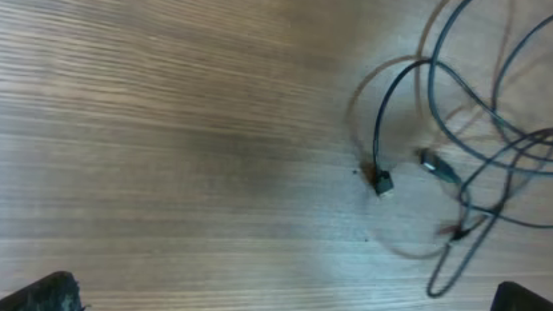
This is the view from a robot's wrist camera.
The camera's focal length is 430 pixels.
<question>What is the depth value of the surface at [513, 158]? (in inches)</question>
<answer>It's about 15.5 in away.</answer>
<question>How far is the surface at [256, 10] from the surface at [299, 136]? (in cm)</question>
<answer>approx 9.0 cm</answer>
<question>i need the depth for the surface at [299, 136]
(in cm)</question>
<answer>Roughly 30.0 cm from the viewpoint.</answer>
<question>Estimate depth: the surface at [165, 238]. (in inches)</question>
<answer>The surface at [165, 238] sits about 11.6 in away.</answer>
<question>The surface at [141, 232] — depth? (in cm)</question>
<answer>About 28.7 cm.</answer>
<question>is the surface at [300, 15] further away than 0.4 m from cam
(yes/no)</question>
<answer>No</answer>
